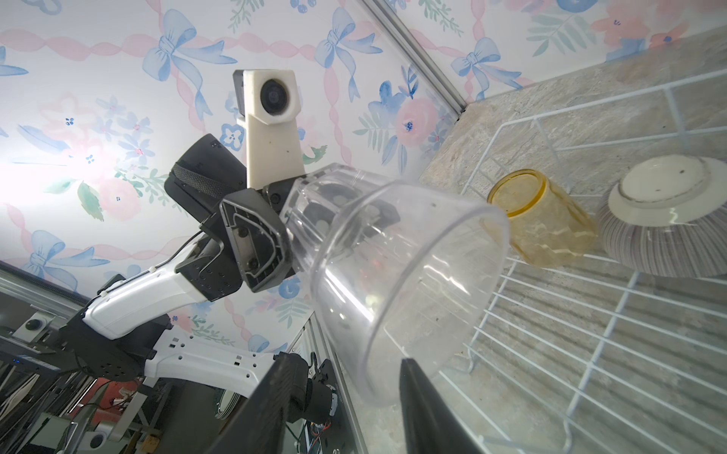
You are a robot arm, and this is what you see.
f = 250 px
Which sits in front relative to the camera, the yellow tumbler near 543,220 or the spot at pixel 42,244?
the yellow tumbler near 543,220
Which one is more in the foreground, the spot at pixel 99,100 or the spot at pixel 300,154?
the spot at pixel 300,154
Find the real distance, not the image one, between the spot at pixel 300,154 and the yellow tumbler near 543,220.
around 25.9 cm
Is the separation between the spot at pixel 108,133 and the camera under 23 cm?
no
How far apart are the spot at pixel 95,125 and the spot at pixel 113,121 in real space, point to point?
around 3.4 cm
